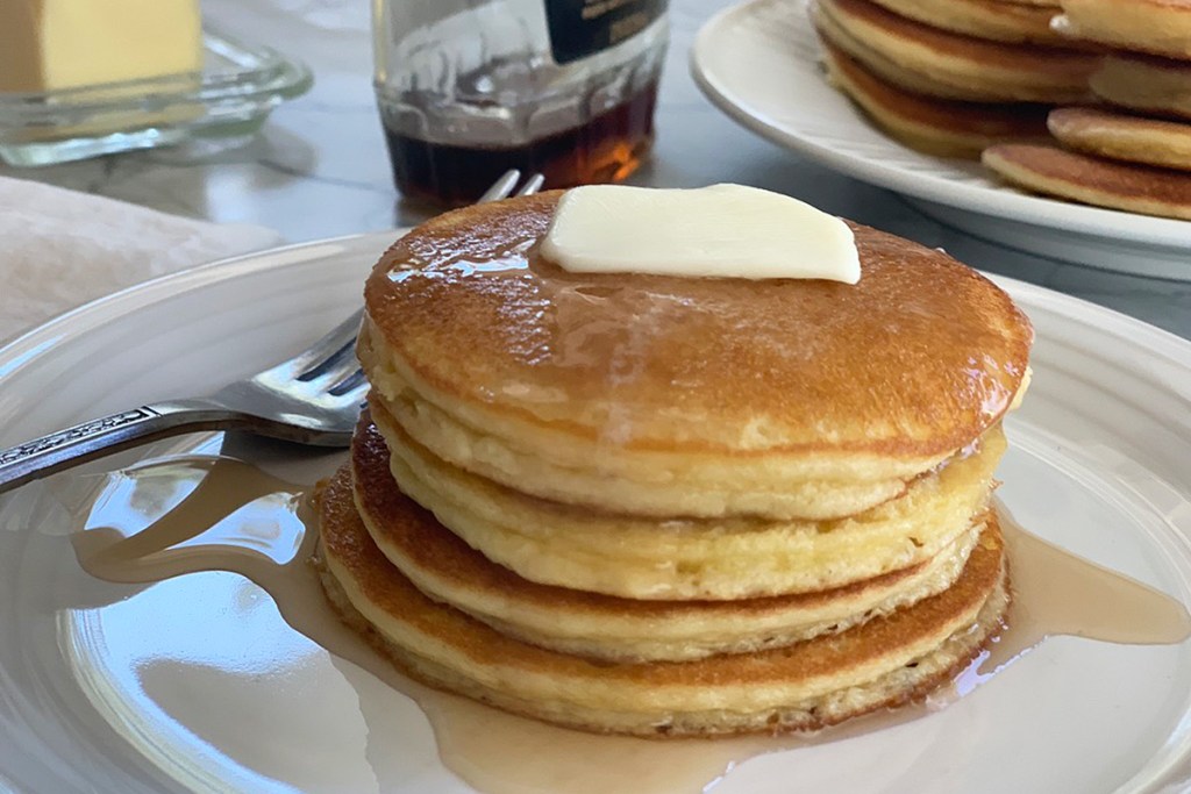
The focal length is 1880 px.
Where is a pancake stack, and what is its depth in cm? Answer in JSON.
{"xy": [676, 479], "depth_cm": 26.5}
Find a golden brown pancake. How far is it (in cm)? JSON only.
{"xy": [662, 688], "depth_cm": 27.4}
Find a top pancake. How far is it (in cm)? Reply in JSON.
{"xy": [698, 344], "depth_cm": 27.2}
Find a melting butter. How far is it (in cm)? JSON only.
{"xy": [698, 235], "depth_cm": 30.0}
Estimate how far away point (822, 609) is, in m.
0.277
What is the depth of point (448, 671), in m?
0.283
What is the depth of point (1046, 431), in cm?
34.6
